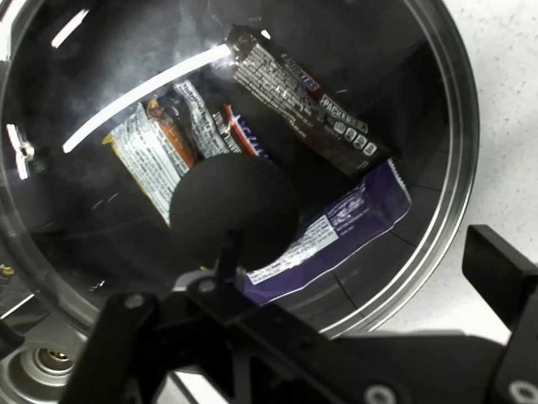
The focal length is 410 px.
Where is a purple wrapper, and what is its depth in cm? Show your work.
Location: (367, 211)
Endpoints: (313, 222), (344, 259)
Apparent size = sqrt((344 - 313)^2 + (259 - 222)^2) = 48 px
Actual size ≈ 3.3 cm
Distance = focal length * actual size / apparent size = 410 * 3.3 / 48 = 28.2 cm
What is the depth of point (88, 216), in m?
0.282
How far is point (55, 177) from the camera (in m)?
0.265
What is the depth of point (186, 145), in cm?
26.4
